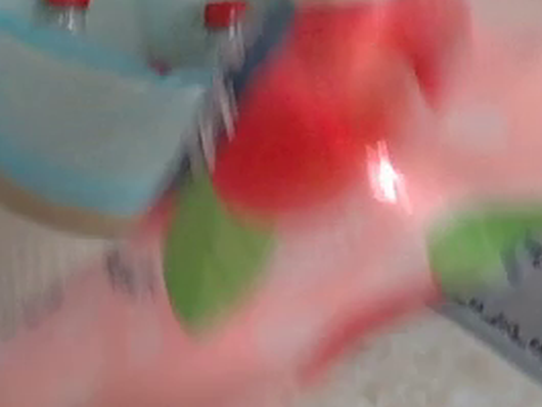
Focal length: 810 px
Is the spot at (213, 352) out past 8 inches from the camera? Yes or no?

No.

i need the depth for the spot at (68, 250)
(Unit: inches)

That's 16.3 inches.

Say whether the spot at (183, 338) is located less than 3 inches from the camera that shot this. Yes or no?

No.

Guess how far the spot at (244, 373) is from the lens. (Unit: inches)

Estimated at 5.4 inches.

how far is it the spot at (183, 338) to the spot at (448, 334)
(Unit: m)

That's roughly 0.573 meters.

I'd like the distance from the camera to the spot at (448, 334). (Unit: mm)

682 millimeters from the camera.

